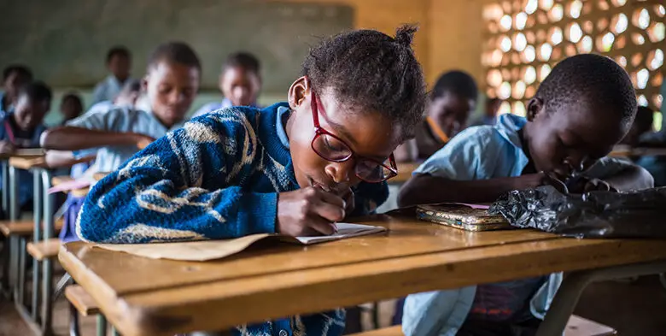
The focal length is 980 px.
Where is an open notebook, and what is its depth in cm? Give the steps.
Position in the image: (229, 244)
Edge pixels: (98, 246), (385, 228)
Apparent size = sqrt((385 - 98)^2 + (246 - 228)^2) = 288 px
True size: about 36.2 cm
Distance from the camera = focal length * true size / apparent size = 980 * 36.2 / 288 = 123.2 cm
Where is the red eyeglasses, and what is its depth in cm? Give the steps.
Position in the image: (346, 152)
Edge pixels: (312, 122), (388, 179)
Apparent size = sqrt((388 - 312)^2 + (179 - 122)^2) = 95 px
True size: about 13.3 cm
Distance from the camera = focal length * true size / apparent size = 980 * 13.3 / 95 = 137.2 cm
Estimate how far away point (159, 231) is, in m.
1.28
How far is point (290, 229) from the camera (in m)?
1.31
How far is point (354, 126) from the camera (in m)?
1.35
